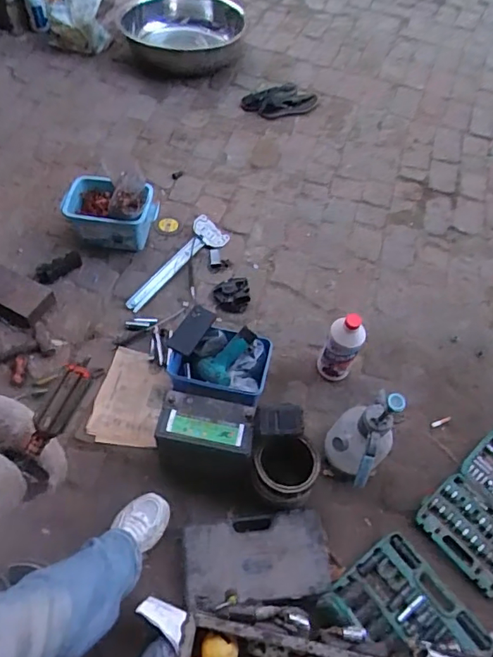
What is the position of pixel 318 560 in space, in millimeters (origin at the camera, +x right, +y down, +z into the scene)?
(164, 527, 1149)

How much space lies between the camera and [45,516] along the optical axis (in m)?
1.22

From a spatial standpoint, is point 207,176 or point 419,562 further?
point 207,176

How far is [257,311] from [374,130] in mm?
1076

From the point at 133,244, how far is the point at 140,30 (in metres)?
1.18

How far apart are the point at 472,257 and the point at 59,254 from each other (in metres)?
1.37

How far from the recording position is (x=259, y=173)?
1.90 metres

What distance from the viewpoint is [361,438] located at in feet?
3.85

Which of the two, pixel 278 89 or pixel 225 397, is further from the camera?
pixel 278 89

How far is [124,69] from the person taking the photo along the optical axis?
2.09 metres

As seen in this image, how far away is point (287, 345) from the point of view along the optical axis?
154.1 centimetres

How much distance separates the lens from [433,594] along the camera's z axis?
1.12 metres

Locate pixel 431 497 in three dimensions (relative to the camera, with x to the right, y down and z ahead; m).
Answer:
(0.459, 0.421, 1.256)

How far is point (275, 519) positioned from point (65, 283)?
38.62 inches

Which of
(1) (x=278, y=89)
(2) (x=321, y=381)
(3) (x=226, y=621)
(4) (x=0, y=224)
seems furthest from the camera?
(1) (x=278, y=89)

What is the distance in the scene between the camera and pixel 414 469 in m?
1.30

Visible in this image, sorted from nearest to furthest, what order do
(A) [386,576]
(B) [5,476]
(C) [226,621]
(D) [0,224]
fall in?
1. (B) [5,476]
2. (C) [226,621]
3. (A) [386,576]
4. (D) [0,224]

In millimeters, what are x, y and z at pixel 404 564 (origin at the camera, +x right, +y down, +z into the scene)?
(362, 541, 1158)

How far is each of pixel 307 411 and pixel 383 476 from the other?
0.26 metres

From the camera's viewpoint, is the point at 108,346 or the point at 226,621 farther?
the point at 108,346

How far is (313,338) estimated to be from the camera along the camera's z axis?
5.037ft

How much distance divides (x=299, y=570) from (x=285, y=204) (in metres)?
1.22

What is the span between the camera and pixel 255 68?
7.794ft
